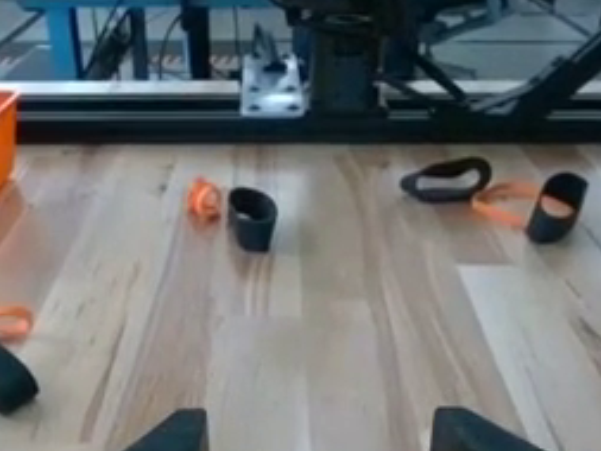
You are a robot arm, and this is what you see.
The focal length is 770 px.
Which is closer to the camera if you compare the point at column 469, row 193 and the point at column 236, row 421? the point at column 236, row 421
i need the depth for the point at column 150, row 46 271.7 cm
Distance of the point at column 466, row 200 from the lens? 52.3 cm
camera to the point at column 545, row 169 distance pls 57.3 cm
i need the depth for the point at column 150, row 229 47.8 cm
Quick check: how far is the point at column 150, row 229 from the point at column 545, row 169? 28.8 cm
